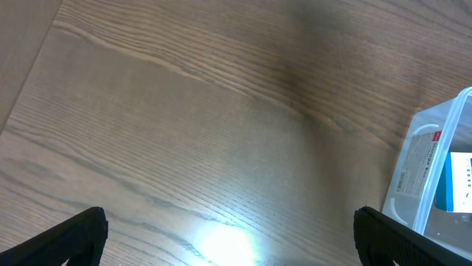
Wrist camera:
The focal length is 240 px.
sideways alignment to the container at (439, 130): right: 0.244 meters
axial distance tip to the container: 0.187 meters
